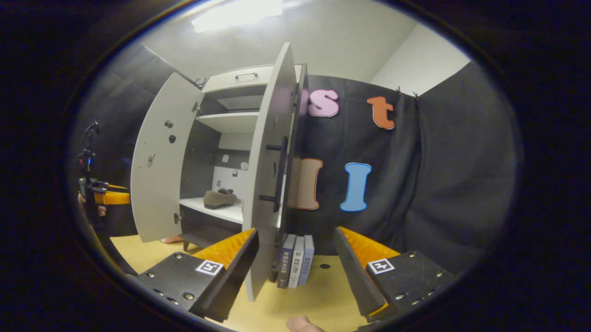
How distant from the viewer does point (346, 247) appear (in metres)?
0.101

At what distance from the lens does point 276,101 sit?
280 mm

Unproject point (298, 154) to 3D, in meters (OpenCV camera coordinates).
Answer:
(0.012, -0.076, 0.639)

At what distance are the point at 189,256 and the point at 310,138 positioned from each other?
0.850 m

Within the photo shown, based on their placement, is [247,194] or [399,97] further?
[399,97]

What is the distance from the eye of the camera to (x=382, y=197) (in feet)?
2.620

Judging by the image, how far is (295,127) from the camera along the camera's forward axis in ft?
1.611

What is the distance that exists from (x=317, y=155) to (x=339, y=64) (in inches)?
77.06

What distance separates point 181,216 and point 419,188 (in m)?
1.401

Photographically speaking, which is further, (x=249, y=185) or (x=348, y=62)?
(x=348, y=62)

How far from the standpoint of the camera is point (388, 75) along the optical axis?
49.65 inches

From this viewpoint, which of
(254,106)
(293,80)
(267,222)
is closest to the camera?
(267,222)

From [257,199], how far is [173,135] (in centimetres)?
54.4

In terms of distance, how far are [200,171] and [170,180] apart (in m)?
0.227

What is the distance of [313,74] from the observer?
88.6 cm

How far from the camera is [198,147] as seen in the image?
644 millimetres

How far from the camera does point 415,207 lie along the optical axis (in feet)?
2.360

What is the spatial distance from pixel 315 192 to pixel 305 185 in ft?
0.237

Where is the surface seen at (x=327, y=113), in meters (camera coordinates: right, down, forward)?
(0.192, -0.399, 0.845)

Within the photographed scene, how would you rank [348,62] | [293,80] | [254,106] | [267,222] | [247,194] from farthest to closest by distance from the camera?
[348,62] > [254,106] > [293,80] > [267,222] > [247,194]

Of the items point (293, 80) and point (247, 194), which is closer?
point (247, 194)

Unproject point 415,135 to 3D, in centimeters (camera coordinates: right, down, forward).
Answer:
(83.2, -27.3, 75.7)

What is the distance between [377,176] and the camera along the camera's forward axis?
2.659 feet
